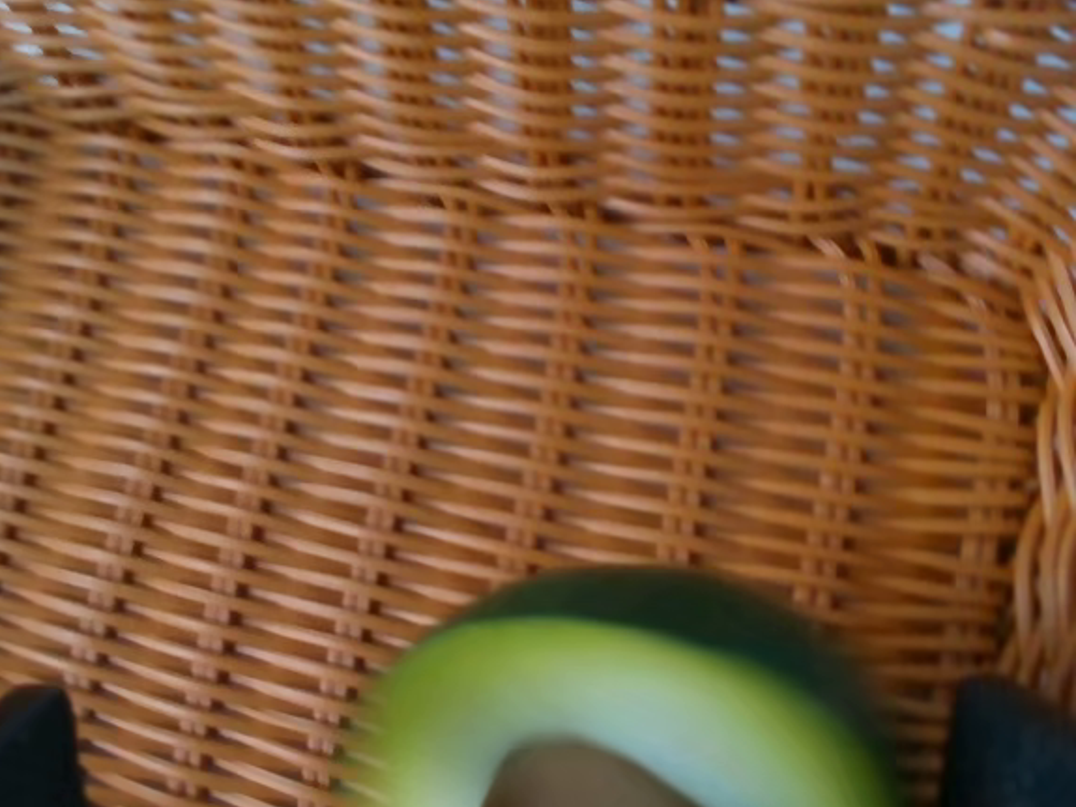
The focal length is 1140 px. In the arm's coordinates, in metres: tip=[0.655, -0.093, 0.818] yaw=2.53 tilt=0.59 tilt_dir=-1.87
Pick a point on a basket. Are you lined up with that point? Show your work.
Basket: pixel (324, 306)
Going straight down, the gripper lands at: (581, 665)
Offset right in the image ≈ -0.054 m
Offset up in the image ≈ 0.073 m
Image right, in the arm's axes = (cos(yaw), sin(yaw)) = (cos(2.53), sin(2.53)) = (-0.819, 0.574)
Image up, in the arm's axes = (-sin(yaw), cos(yaw)) = (-0.574, -0.819)
Move = offset right · image right + offset up · image up = -0.054 · (-0.819, 0.574) + 0.073 · (-0.574, -0.819) = (0.002, -0.091) m
New position = tip + move = (0.655, -0.093) + (0.002, -0.091) = (0.657, -0.184) m
Length of the move = √(0.002² + (-0.091)²) = 0.091 m
Lined up (within 0.02 m)? 0.091 ≥ 0.02, so no
